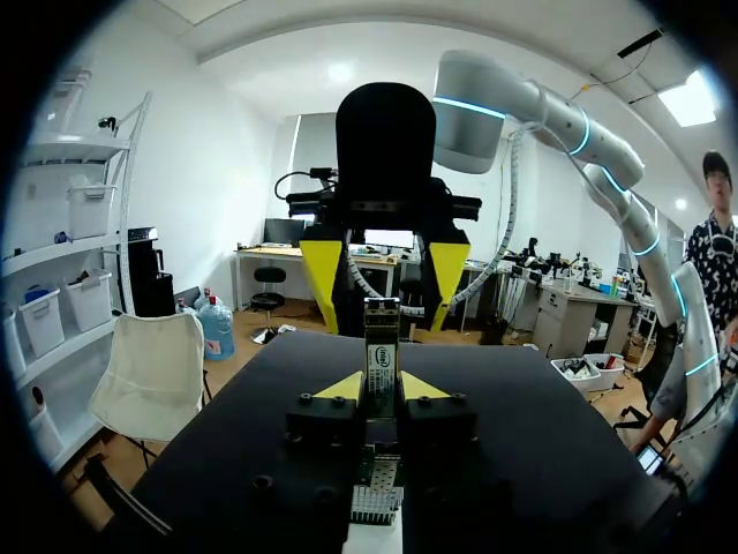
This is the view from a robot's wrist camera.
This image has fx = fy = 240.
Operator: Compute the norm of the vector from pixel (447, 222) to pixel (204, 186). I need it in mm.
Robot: roughly 2551 mm
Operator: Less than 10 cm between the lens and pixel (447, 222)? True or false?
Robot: false
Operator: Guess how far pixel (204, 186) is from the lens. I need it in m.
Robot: roughly 1.776 m
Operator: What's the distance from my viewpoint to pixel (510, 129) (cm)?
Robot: roughly 225.0 cm
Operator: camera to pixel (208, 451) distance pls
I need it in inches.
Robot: roughly 7.4 in
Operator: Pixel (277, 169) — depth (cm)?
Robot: roughly 286.4 cm
